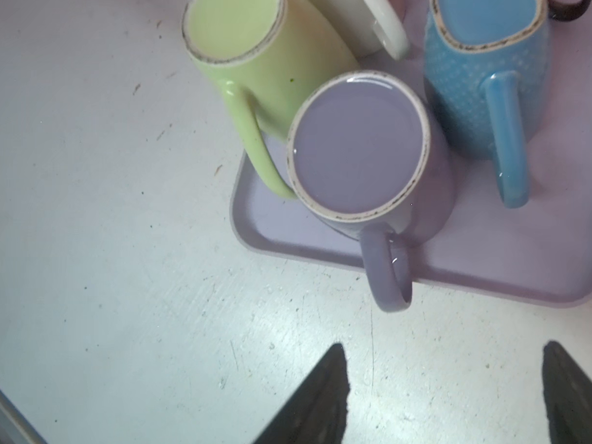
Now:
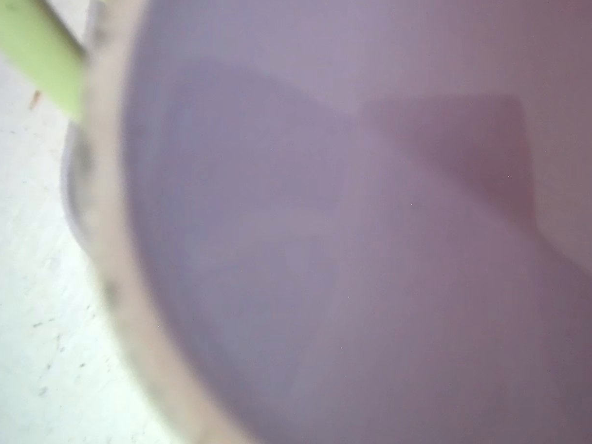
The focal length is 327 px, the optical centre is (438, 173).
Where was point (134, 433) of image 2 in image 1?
[242, 337]
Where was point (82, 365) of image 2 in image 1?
[222, 300]
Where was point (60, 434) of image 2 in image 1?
[207, 337]
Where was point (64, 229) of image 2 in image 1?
[221, 231]
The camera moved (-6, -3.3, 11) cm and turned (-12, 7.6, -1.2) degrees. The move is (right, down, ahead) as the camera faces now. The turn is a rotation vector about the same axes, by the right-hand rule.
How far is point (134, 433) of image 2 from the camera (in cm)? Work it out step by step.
Match in image 1: (242, 337)
Lens distortion: small, but non-square pixels can throw off triangulation
Depth by eye ≈ 12.1 cm
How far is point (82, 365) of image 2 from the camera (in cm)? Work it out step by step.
Match in image 1: (222, 300)
Lens distortion: small, but non-square pixels can throw off triangulation
Depth by eye ≈ 12.2 cm
